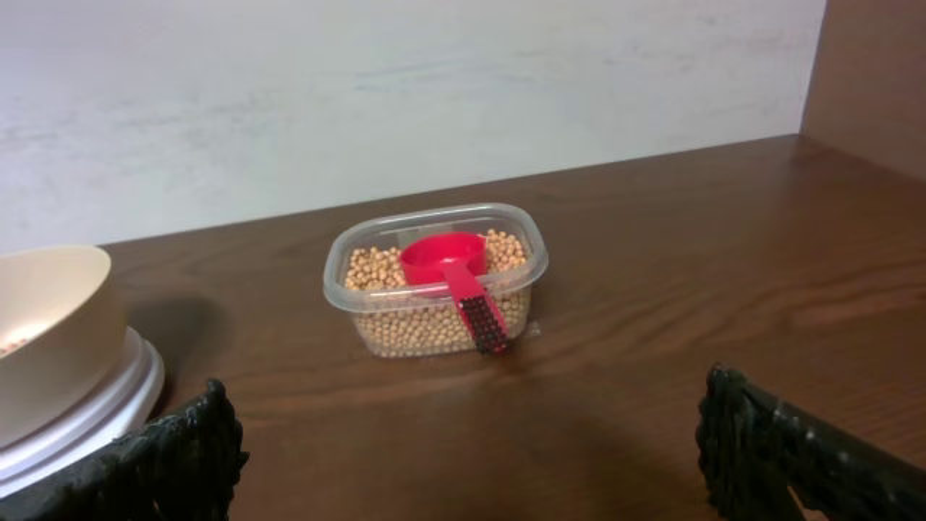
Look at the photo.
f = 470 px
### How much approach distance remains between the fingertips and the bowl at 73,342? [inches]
6.1 in

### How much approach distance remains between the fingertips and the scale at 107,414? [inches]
6.3 in

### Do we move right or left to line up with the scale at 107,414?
left

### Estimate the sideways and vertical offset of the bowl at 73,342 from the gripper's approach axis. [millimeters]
228 mm left, 87 mm down

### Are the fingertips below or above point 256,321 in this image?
below

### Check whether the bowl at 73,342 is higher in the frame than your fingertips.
yes

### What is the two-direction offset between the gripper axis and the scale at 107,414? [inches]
9.0 in left, 5.8 in down

